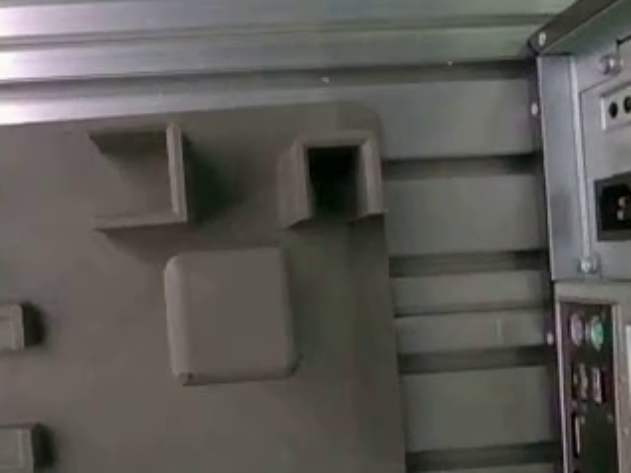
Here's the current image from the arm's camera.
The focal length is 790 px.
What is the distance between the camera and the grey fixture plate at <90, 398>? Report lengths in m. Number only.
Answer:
0.298
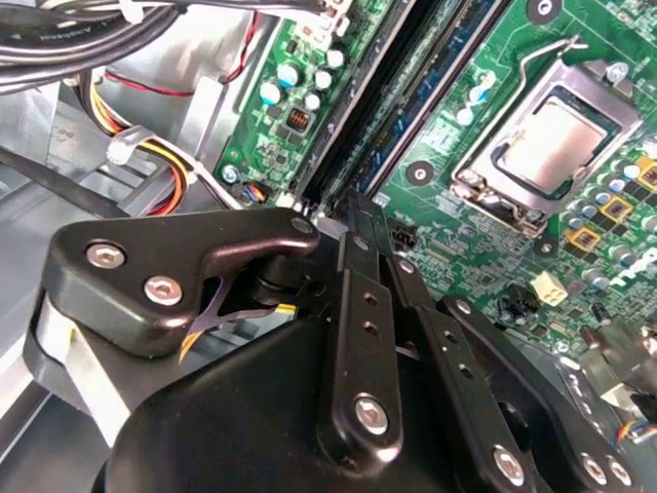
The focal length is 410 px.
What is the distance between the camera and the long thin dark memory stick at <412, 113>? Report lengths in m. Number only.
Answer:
0.159
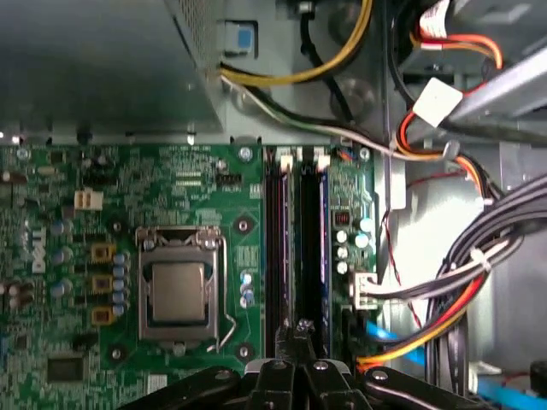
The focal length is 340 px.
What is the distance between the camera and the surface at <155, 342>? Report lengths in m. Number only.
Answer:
0.199
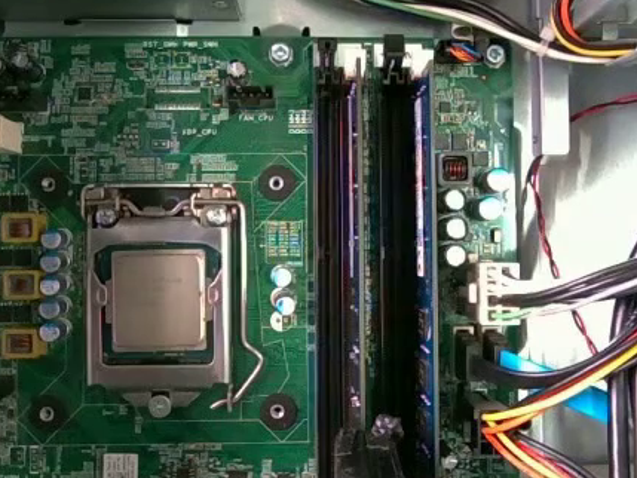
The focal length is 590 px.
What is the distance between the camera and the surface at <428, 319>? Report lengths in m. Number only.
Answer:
0.173
